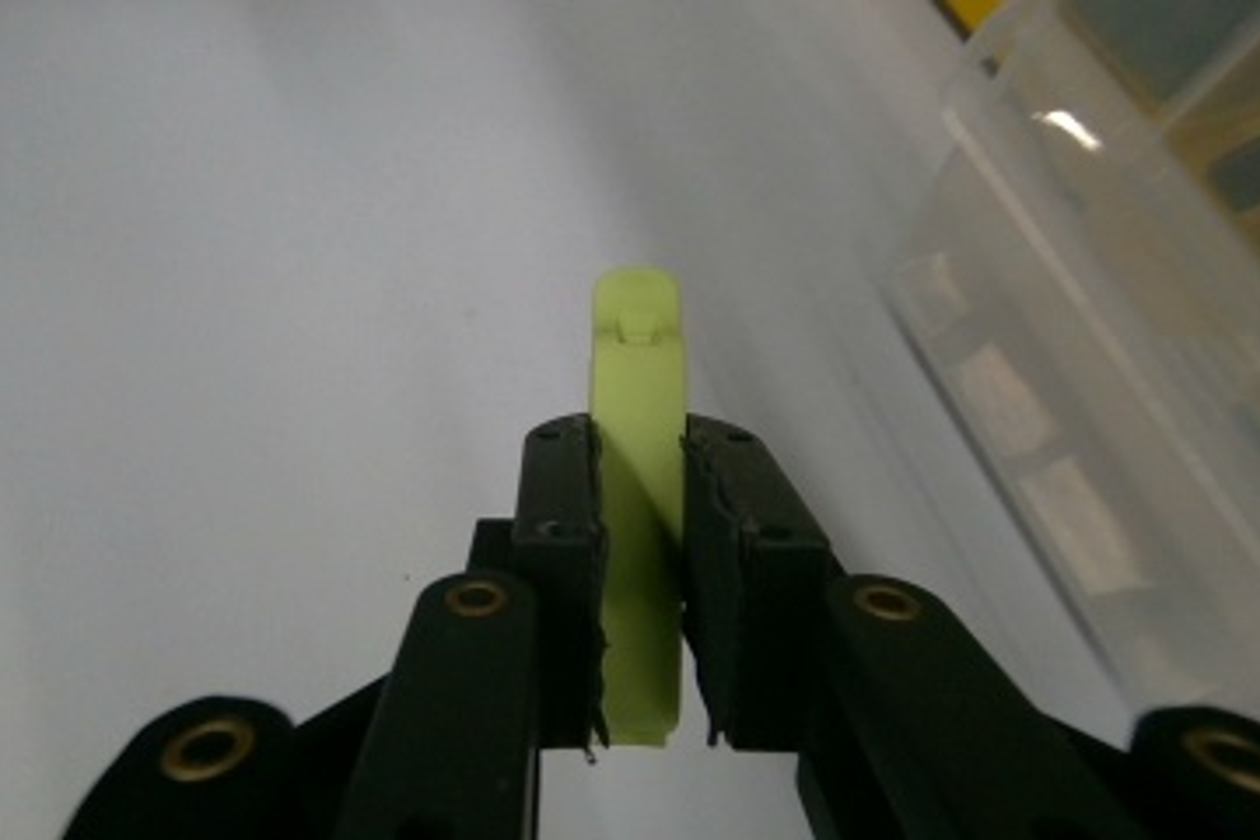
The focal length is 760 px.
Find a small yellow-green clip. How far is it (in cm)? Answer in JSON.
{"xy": [638, 372], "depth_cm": 9.0}
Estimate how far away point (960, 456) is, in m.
0.19
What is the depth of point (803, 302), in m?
0.21
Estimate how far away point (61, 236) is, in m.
0.23
